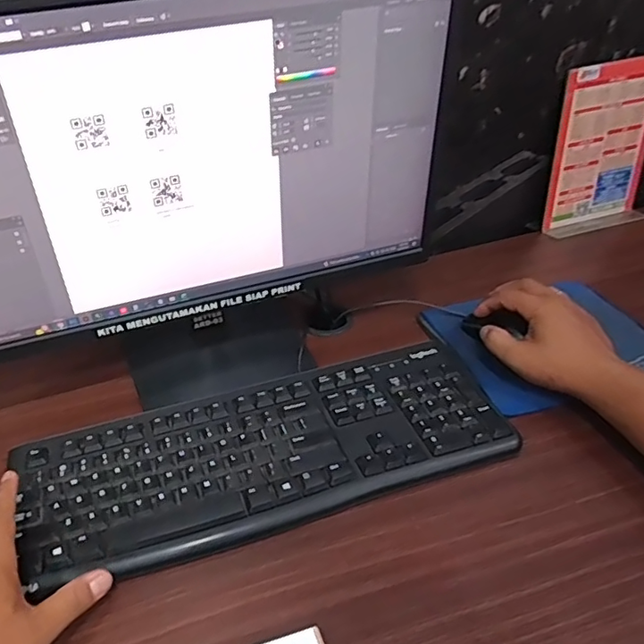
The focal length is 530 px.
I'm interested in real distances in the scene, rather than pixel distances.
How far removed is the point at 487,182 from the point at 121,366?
0.55 metres

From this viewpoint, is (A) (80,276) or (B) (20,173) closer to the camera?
(B) (20,173)

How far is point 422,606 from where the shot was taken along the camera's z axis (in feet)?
1.28

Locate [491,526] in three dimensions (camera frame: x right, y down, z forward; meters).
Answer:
(0.127, 0.160, 0.442)

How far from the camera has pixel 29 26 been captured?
351 mm

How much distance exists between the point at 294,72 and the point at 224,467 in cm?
33.8

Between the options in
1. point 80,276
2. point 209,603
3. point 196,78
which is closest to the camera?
point 209,603

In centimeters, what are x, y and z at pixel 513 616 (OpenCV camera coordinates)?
(12.6, 20.3, 38.9)

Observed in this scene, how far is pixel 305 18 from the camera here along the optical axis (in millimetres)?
430

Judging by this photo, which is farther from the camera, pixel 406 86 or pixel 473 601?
pixel 406 86

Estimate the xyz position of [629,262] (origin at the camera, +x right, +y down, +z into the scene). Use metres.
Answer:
(0.435, -0.086, 0.861)

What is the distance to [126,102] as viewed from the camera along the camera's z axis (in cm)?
40.6

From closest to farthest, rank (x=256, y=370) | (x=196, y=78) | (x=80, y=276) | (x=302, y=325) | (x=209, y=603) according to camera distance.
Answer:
1. (x=209, y=603)
2. (x=196, y=78)
3. (x=80, y=276)
4. (x=256, y=370)
5. (x=302, y=325)

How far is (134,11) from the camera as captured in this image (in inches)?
14.77

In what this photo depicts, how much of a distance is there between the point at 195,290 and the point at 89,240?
0.378 ft

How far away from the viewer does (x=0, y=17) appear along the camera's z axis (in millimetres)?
341

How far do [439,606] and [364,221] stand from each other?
353 mm

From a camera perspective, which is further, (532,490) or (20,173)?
(532,490)

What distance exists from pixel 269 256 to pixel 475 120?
1.168ft

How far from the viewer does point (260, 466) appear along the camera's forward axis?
0.45 meters

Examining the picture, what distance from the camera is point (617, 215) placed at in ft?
2.81

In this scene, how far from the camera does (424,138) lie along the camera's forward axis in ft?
1.76

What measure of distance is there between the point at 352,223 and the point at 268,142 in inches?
5.09
